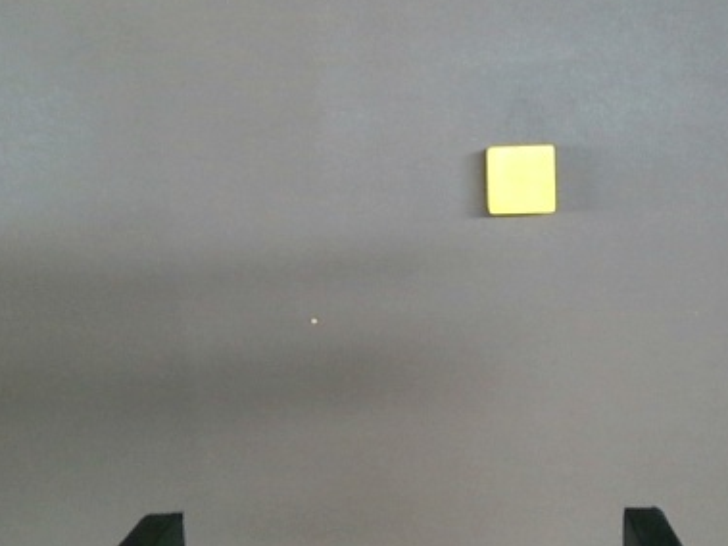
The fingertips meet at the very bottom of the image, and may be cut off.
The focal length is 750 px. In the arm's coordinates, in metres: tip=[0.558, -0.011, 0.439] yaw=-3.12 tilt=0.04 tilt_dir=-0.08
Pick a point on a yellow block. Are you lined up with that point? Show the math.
Yellow block: at (519, 168)
Spot straight below the gripper: (455, 265)
Error right in the picture ~ 0.049 m
Error up in the picture ~ 0.077 m
Picture right, in the arm's axes = (cos(yaw), sin(yaw)) = (cos(-3.12), sin(-3.12)) = (-1.000, -0.022)
Picture up, in the arm's axes = (-sin(yaw), cos(yaw)) = (0.022, -1.000)
Move = error right * picture right + error up * picture up = 0.049 * (-1.000, -0.022) + 0.077 * (0.022, -1.000) = (-0.047, -0.078) m
Goal = tip + move = (0.558, -0.011) + (-0.047, -0.078) = (0.511, -0.089) m
Distance to move = sqrt((-0.047)**2 + (-0.078)**2) = 0.091 m
Lined up (within 0.02 m)? 0.091 >= 0.02, so no
